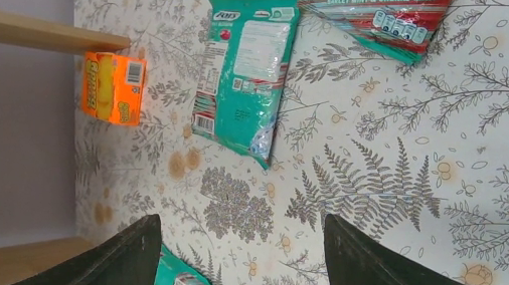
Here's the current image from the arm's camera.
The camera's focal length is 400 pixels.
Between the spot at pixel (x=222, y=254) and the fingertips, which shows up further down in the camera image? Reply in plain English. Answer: The spot at pixel (x=222, y=254) is further down in the camera image.
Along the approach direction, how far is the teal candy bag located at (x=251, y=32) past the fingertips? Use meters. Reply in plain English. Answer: The approach depth from the fingertips to the teal candy bag located at (x=251, y=32) is about 0.30 m.
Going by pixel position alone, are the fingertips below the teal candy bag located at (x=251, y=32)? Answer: Yes.
